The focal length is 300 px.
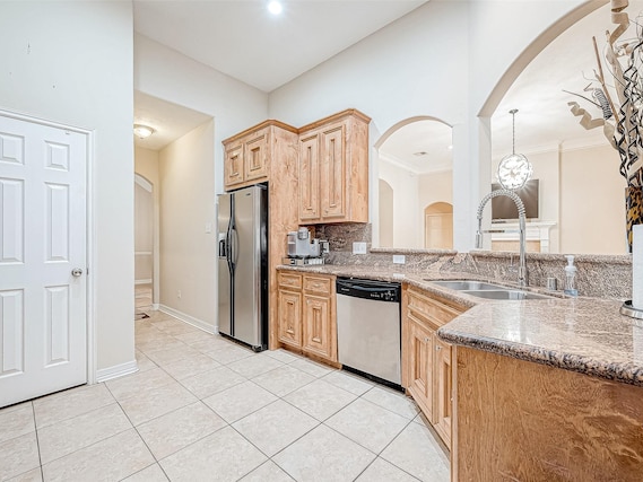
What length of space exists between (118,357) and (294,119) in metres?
3.27

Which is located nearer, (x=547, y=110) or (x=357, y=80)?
(x=357, y=80)

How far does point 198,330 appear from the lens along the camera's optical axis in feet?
12.7

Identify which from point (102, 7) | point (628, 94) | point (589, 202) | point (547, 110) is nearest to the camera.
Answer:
point (628, 94)

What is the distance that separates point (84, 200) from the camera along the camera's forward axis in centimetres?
238

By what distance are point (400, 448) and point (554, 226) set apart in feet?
19.4

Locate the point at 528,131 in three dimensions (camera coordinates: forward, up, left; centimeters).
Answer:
(526, 193, -364)

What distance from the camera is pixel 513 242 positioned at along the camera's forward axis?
599 cm

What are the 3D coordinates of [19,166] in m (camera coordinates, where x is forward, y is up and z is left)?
(2.12, 0.53, 2.15)

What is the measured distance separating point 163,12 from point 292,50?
131 cm

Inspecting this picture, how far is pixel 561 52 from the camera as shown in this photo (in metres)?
3.21

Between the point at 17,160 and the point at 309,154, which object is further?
the point at 309,154

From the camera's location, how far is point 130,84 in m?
2.63

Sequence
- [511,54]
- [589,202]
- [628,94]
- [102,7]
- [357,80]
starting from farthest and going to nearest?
[589,202] > [357,80] > [102,7] > [511,54] > [628,94]

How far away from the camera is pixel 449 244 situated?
314 inches

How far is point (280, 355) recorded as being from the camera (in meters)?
3.03

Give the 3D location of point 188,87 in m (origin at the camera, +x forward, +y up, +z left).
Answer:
(3.50, 1.80, 1.57)

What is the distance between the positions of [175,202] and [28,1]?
2.60 m

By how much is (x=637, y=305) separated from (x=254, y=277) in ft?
9.04

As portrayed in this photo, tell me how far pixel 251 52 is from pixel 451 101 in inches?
91.0

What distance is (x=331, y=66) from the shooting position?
3.57m

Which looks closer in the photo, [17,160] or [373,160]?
[17,160]

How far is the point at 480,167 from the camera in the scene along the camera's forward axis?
2436 mm
